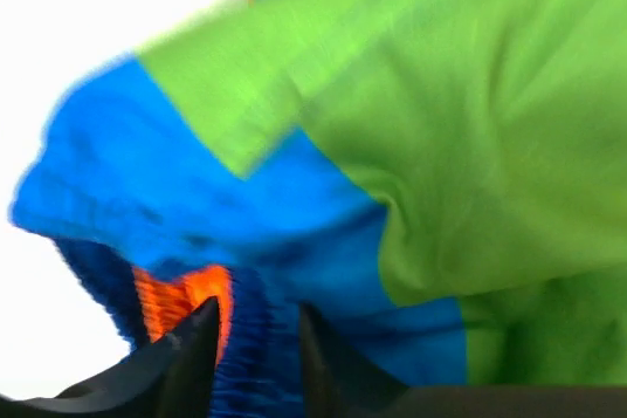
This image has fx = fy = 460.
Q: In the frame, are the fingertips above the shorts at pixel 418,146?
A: no
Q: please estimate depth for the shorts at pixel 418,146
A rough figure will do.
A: 0.09 metres
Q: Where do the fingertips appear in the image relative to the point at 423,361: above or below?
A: above
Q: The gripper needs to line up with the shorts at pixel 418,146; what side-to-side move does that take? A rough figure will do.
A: right by 0.03 metres
